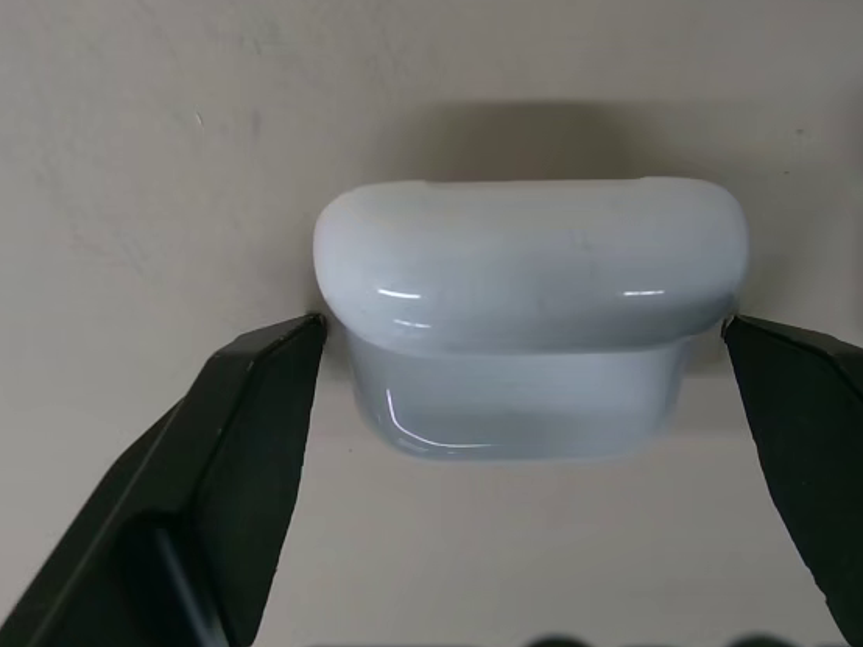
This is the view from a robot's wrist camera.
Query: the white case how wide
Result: 50 millimeters
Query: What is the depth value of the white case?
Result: 74 millimeters
